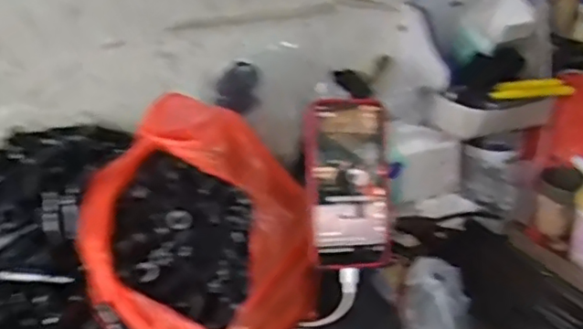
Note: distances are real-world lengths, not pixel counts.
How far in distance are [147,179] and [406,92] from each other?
43.8 cm

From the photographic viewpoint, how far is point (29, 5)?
76.9 cm

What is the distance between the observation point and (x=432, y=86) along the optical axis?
0.931 m

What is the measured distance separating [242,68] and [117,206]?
9.54 inches

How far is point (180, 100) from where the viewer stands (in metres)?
0.661

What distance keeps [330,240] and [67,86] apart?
0.427m

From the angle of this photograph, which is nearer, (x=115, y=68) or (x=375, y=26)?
(x=115, y=68)

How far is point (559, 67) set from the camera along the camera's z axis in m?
1.031

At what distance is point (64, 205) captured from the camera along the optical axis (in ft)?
2.130

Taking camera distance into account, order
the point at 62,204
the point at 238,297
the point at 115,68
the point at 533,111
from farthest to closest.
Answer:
the point at 533,111 → the point at 115,68 → the point at 62,204 → the point at 238,297

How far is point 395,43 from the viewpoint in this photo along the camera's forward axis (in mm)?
984

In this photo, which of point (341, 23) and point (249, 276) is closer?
point (249, 276)

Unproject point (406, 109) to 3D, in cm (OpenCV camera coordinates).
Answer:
(18.0, -8.7, 95.3)

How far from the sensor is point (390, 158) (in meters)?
0.803

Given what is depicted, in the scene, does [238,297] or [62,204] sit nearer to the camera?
[238,297]

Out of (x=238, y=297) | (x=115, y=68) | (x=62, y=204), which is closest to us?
(x=238, y=297)

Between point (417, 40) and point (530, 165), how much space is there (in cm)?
26.6

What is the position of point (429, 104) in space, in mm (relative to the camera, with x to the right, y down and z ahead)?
(211, -91, 922)

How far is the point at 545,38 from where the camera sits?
1009mm

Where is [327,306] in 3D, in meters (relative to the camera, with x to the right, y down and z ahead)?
(0.037, 0.145, 0.617)

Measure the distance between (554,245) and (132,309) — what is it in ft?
2.059

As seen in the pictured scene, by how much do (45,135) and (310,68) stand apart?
0.349 m

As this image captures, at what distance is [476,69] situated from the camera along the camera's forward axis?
1.014m
